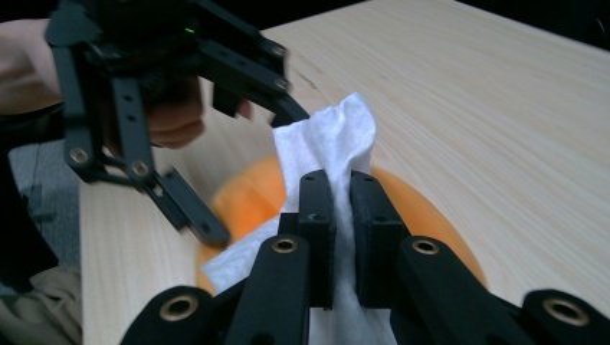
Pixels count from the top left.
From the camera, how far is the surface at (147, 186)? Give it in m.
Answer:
Roughly 0.134 meters.
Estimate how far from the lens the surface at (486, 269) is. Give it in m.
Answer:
Roughly 0.205 meters.
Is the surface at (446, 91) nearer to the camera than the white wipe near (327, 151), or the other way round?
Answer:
The white wipe near (327, 151).
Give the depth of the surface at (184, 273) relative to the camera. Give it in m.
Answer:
Roughly 0.217 meters.
